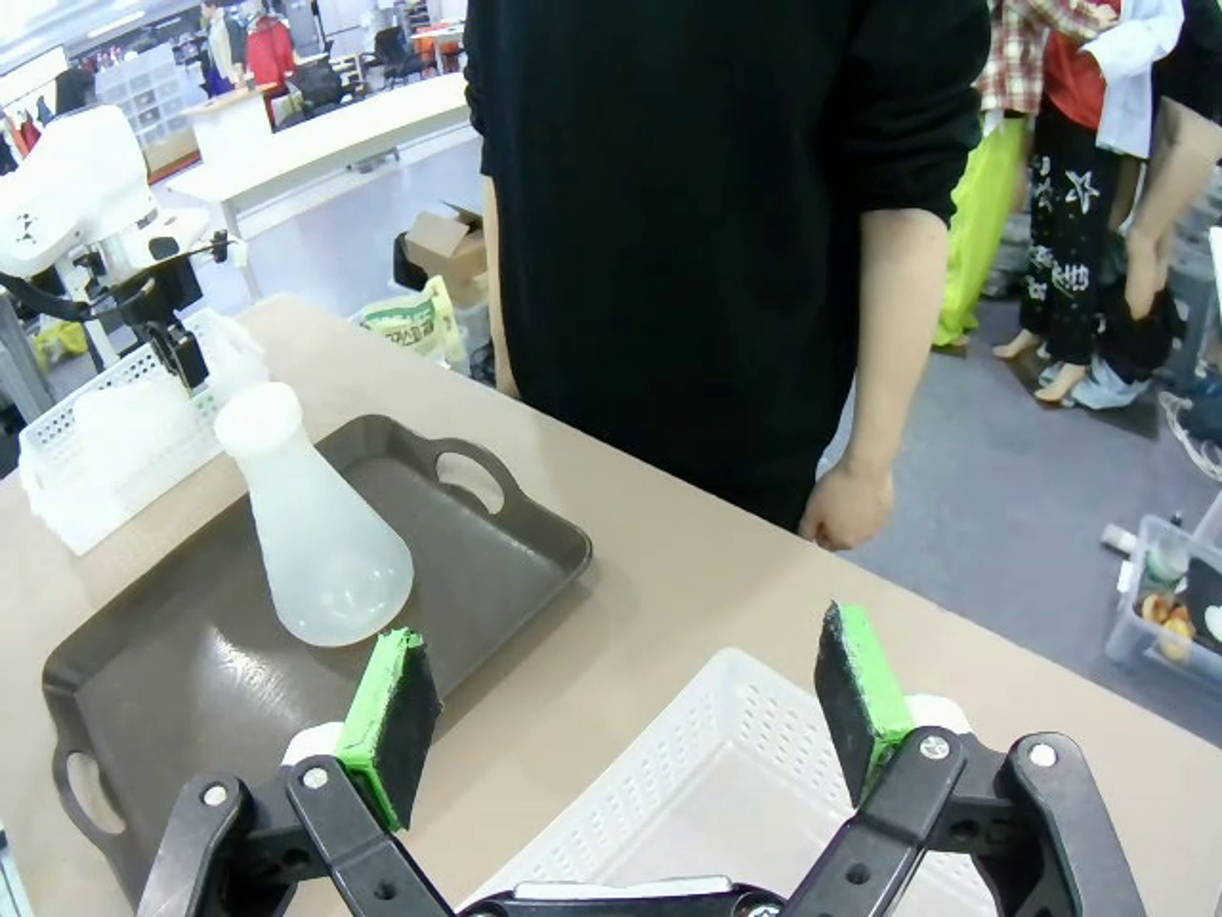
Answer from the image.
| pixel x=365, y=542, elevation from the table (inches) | 2.7 |
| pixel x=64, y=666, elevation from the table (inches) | 0.7 |
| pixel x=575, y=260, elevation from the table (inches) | 5.9 |
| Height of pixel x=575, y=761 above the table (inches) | 0.0 |
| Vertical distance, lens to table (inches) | 14.6 |
